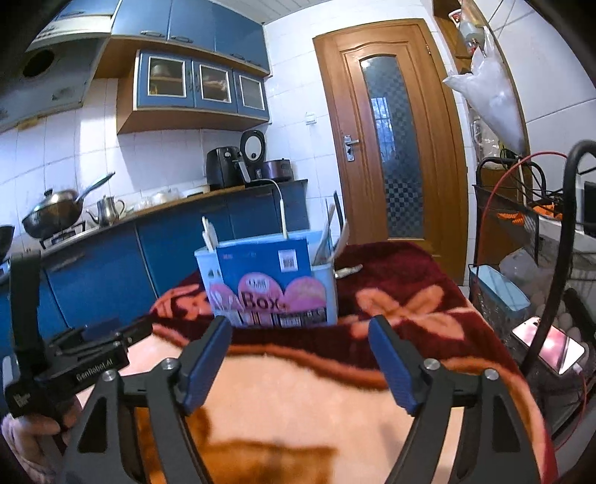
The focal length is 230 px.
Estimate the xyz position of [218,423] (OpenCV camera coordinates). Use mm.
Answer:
(-72, 148, 156)

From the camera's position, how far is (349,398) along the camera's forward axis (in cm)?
17.0

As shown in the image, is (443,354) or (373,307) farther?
(373,307)

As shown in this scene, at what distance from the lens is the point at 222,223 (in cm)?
100.7

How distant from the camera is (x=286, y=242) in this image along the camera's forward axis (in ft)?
0.851

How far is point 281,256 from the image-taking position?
265mm

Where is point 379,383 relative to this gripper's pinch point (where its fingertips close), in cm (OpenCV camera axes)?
(7.4, 7.8, 4.9)

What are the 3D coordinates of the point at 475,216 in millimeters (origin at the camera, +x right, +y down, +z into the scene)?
(1118, -264, 1109)

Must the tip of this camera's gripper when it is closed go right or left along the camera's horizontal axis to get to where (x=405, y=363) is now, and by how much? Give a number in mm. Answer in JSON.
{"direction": "right", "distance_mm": 39}

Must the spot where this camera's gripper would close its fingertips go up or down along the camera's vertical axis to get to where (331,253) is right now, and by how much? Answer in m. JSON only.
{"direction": "up", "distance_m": 0.043}

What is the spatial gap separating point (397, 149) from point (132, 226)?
145.6 cm

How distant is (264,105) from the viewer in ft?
4.834

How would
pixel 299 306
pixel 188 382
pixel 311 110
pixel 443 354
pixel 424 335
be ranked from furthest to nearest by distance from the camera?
pixel 311 110
pixel 299 306
pixel 424 335
pixel 443 354
pixel 188 382

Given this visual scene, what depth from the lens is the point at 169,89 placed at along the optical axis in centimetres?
81.0

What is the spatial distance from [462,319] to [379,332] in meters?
0.213

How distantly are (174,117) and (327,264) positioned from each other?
1.303 meters

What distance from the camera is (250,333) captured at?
0.288 m

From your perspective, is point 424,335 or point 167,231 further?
point 167,231

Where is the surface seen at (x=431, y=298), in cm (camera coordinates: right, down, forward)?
(19.9, 6.0, 29.7)

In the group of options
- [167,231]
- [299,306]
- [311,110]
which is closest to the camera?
[299,306]

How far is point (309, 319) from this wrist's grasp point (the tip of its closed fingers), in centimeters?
16.4

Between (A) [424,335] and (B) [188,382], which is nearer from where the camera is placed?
(B) [188,382]

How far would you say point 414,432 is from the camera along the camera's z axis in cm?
4.3

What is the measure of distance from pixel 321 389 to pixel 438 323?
0.530ft

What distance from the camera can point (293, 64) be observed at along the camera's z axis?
1.282m

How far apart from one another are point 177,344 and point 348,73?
1695mm

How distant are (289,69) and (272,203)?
1.133 meters
